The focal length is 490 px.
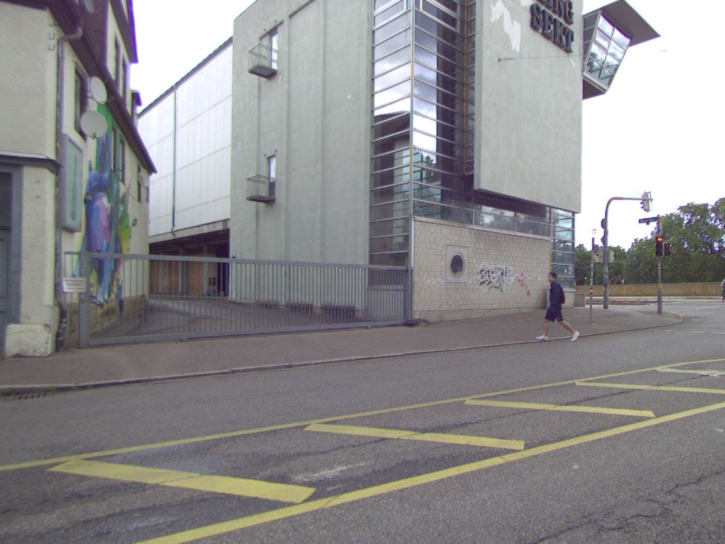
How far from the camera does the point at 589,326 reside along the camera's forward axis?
48.9 ft

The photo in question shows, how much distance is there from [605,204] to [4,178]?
24858mm

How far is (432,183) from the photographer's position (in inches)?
717

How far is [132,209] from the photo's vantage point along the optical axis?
21.3 meters

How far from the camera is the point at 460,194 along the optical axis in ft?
64.5

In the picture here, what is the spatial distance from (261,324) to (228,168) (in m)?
15.4

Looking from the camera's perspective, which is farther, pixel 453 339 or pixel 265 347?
pixel 453 339

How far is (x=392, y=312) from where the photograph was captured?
17.9 meters

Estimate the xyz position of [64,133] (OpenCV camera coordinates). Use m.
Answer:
(-6.21, -2.80, 11.13)

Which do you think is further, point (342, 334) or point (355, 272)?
point (355, 272)

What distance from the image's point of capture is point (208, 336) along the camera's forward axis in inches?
496

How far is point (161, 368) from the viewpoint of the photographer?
29.2ft

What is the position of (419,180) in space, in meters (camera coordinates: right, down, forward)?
(2.12, -3.22, 17.93)

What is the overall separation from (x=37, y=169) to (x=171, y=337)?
4393 millimetres

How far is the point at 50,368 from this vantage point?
860cm

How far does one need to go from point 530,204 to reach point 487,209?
3467 mm

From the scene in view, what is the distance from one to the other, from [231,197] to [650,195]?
83.2ft

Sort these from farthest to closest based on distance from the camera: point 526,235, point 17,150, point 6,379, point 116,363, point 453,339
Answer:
1. point 526,235
2. point 453,339
3. point 17,150
4. point 116,363
5. point 6,379

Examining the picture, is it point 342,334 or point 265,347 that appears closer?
point 265,347

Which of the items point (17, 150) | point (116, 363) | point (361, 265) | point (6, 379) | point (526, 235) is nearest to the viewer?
point (6, 379)

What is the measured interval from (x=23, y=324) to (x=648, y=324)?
658 inches

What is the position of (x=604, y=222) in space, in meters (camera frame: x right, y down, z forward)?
(12.90, -2.54, 25.18)

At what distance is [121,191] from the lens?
18789 millimetres
